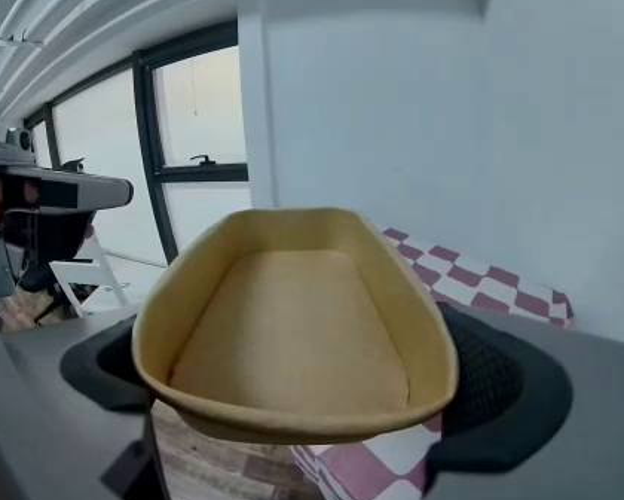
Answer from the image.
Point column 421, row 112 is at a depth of 0.720 meters.
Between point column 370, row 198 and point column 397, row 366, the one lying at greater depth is point column 370, row 198.
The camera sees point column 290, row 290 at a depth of 0.152 meters.
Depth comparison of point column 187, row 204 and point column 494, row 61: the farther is point column 187, row 204.
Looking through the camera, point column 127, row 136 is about 1.182 meters away.
